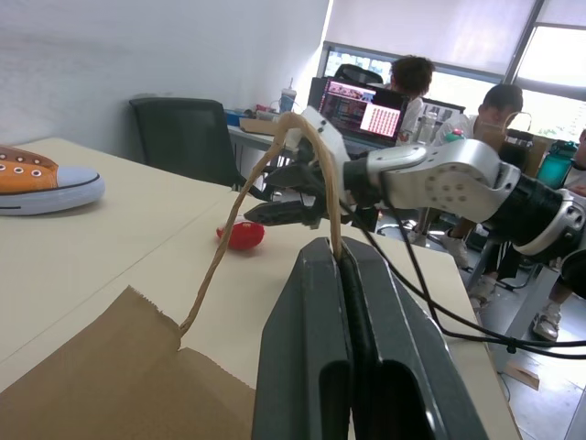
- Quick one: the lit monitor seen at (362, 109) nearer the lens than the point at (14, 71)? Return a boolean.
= False
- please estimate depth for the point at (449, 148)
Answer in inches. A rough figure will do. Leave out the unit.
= 13
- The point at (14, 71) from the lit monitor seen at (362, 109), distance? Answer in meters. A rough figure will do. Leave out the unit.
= 1.04
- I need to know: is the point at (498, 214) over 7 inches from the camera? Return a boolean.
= True
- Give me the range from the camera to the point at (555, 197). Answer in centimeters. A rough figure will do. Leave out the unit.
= 33
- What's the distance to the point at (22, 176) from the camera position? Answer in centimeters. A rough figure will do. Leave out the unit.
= 50
